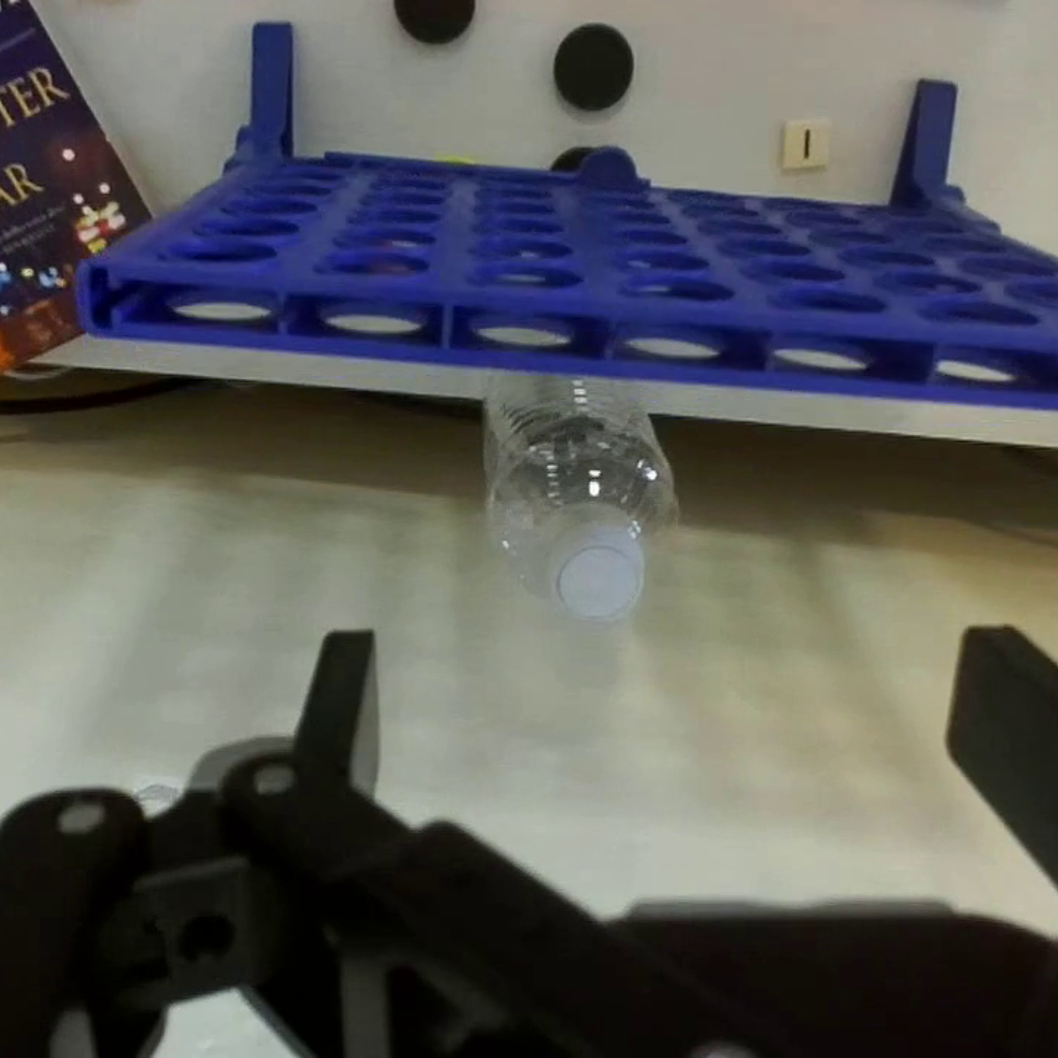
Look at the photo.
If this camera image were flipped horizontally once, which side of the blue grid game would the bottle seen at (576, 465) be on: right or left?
Left.
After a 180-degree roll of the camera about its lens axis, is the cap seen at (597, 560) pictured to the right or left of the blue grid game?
Left.
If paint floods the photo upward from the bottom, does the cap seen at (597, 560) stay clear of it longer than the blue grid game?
No.
